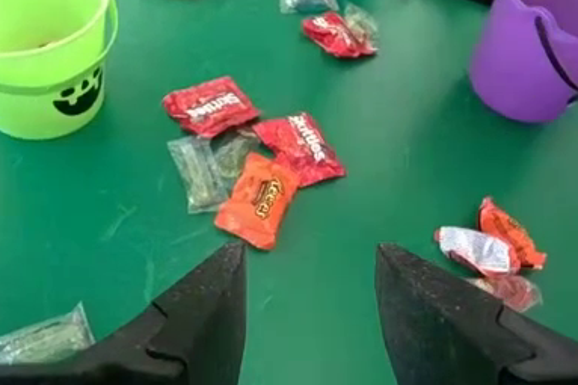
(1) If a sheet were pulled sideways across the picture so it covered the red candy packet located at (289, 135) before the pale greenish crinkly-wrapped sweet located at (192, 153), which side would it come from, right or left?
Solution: right
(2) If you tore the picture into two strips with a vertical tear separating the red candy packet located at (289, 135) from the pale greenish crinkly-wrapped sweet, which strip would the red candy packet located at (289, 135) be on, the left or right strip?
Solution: right
